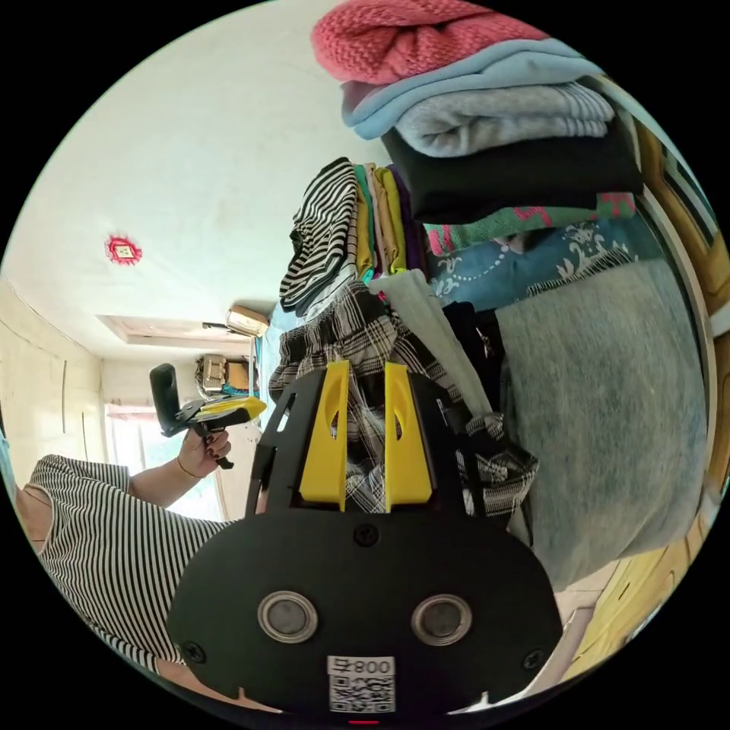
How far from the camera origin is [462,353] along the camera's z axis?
202mm

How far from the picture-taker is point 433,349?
0.203 metres

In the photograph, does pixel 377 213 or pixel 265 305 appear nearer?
pixel 377 213

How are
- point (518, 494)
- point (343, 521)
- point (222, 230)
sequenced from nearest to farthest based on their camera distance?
point (343, 521), point (518, 494), point (222, 230)

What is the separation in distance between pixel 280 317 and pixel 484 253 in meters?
1.298

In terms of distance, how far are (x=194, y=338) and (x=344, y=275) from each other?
2622mm

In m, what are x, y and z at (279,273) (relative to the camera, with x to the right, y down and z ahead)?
(-0.504, -0.565, 1.105)

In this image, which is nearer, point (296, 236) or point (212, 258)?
point (296, 236)

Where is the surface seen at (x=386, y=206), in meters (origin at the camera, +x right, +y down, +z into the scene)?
(0.042, -0.338, 0.363)

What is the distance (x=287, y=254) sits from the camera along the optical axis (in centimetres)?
95.4

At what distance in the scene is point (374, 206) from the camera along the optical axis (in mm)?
373

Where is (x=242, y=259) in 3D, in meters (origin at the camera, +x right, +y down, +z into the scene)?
(-0.656, -0.586, 0.926)

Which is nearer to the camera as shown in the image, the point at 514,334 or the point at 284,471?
the point at 284,471

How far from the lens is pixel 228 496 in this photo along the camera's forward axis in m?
3.195

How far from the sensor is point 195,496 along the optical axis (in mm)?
2897

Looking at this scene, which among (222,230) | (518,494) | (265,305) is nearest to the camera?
(518,494)

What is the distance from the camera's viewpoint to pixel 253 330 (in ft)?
5.407

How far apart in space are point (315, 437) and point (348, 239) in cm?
35.9

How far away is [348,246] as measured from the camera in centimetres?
33.0

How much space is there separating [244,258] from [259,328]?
2.559ft

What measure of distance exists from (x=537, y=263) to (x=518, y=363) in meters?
0.201

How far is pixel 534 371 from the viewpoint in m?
0.173

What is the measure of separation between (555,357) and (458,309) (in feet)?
0.476
